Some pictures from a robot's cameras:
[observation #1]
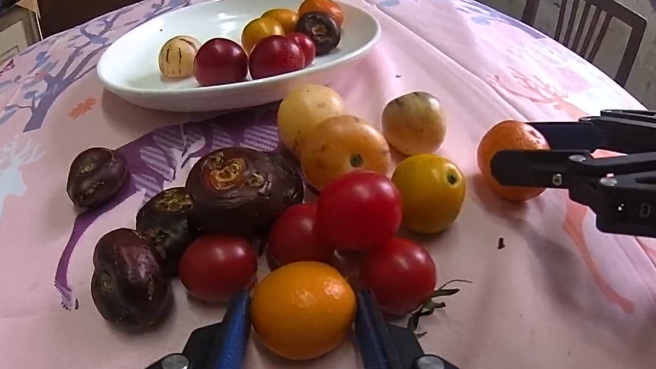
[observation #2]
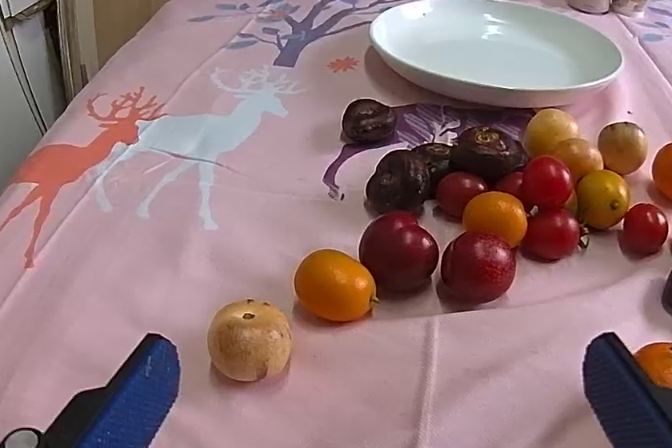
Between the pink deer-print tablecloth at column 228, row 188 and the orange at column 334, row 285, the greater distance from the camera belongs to the pink deer-print tablecloth.
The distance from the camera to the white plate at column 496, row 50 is 50 cm.
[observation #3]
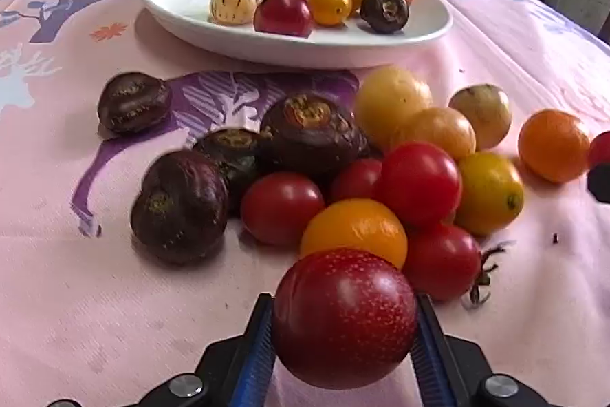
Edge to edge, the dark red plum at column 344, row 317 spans 4 cm.
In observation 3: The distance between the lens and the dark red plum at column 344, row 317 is 9 cm.
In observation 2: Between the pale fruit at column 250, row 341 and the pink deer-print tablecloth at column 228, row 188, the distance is 15 cm.
